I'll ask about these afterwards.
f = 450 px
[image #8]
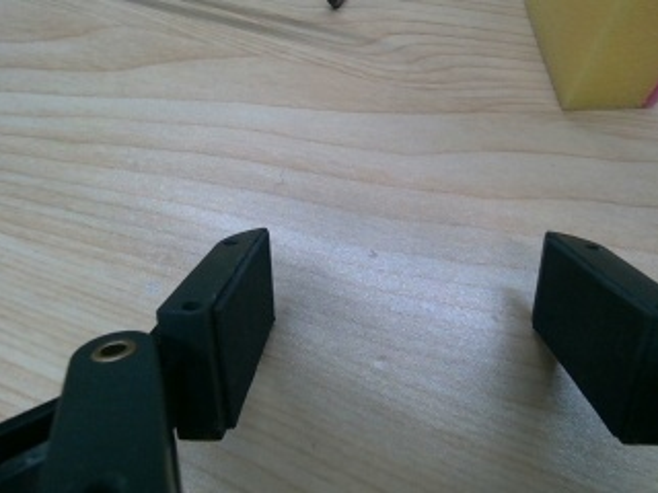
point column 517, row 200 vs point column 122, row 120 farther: point column 122, row 120
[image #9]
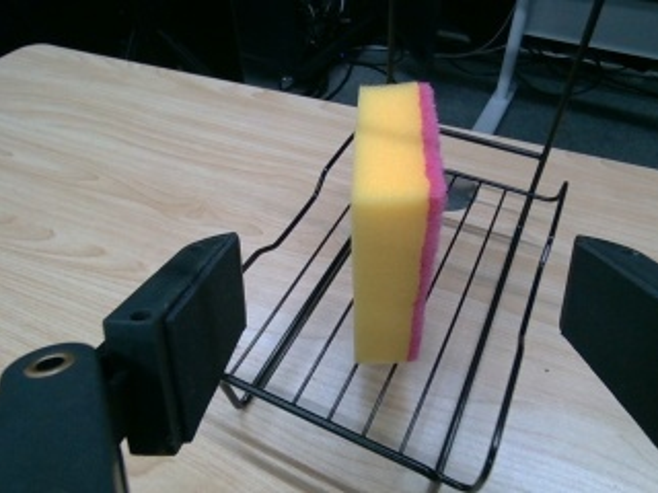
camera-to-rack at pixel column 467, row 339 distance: 25.8 centimeters
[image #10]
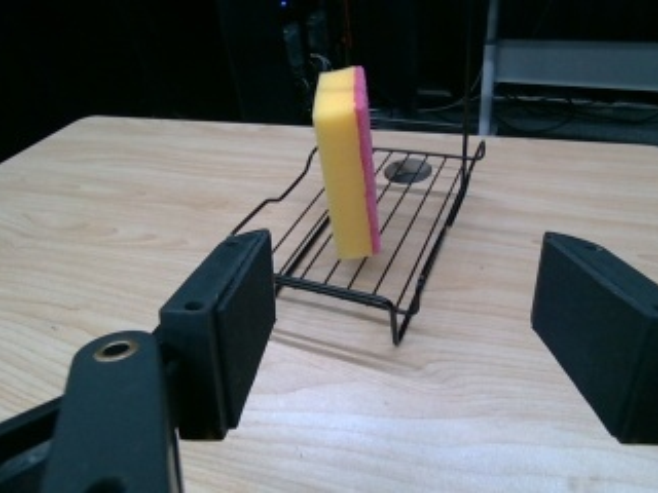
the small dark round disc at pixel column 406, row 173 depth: 45.4 centimeters
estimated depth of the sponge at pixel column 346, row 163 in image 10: 26.7 centimeters
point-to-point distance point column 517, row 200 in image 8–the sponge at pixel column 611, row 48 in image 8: 4.8 centimeters
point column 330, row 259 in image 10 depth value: 37.3 centimeters
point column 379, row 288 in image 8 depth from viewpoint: 11.0 centimeters
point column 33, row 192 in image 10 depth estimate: 55.8 centimeters
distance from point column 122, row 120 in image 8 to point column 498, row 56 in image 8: 12.4 centimeters
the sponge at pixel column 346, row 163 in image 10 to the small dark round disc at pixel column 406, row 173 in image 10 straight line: 20.1 centimeters
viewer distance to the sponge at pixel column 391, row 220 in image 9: 14.4 centimeters
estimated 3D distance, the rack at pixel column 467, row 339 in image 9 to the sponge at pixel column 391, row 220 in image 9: 14.4 centimeters
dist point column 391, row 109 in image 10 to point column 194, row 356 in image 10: 182.9 centimeters
